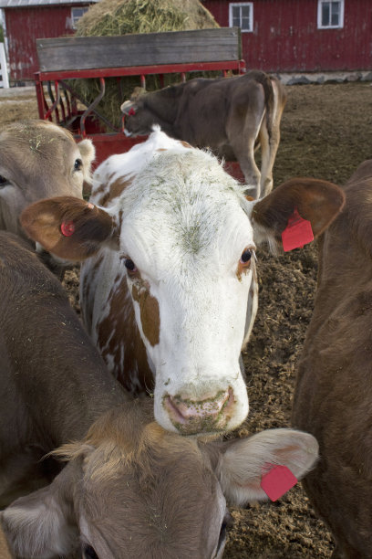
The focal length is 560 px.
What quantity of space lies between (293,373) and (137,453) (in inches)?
104

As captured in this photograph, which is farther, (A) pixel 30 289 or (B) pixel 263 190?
(B) pixel 263 190

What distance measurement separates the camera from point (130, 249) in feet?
7.26

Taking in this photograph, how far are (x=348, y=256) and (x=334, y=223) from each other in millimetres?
262

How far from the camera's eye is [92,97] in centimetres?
969

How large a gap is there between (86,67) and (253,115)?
2.45m

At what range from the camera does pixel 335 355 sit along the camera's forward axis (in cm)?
249

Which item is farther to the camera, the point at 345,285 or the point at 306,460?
the point at 345,285

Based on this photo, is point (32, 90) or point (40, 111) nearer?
point (40, 111)

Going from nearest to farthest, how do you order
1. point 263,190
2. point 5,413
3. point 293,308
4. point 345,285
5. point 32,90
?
point 5,413, point 345,285, point 293,308, point 263,190, point 32,90

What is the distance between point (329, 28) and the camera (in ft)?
72.4

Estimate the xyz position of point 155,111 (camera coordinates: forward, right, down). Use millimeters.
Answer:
(9312, -508, -2781)

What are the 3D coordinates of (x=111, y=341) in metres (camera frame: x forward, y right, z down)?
(3.11, -0.41, 0.34)

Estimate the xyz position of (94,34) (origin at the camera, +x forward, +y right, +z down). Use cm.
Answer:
(1016, -166, -444)

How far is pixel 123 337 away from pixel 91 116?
7.61m

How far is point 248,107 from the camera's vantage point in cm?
804

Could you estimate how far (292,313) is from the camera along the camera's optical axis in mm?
4773

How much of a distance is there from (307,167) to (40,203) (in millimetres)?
6698

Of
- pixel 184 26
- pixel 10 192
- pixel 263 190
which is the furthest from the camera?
pixel 184 26

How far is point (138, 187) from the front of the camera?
2535 mm

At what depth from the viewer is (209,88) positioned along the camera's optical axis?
872cm

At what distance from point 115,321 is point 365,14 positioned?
23.1m

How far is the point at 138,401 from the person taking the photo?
1924mm
